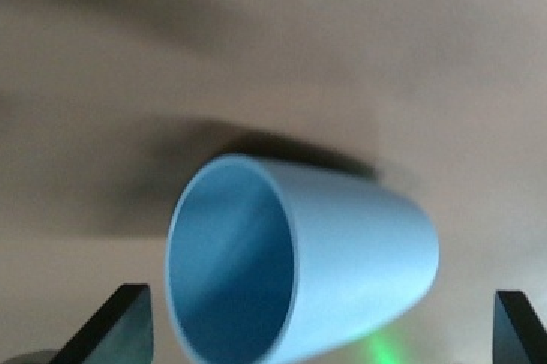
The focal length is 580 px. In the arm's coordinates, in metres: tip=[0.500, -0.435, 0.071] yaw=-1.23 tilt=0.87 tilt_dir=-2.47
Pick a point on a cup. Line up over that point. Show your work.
Cup: at (325, 253)
Where the gripper would land: (275, 188)
Error right in the image ≈ 0.009 m
Error up in the image ≈ -0.020 m
Image right, in the arm's axes = (cos(yaw), sin(yaw)) = (cos(-1.23), sin(-1.23)) = (0.334, -0.942)
Image up, in the arm's axes = (-sin(yaw), cos(yaw)) = (0.942, 0.334)
Move = error right × image right + error up × image up = 0.009 × (0.334, -0.942) + (-0.020) × (0.942, 0.334) = (-0.016, -0.015) m
Target = tip + move = (0.500, -0.435) + (-0.016, -0.015) = (0.484, -0.450) m
Distance to move = √((-0.016)² + (-0.015)²) = 0.022 m
Lined up already (within 0.02 m)? 0.022 ≥ 0.02, so no
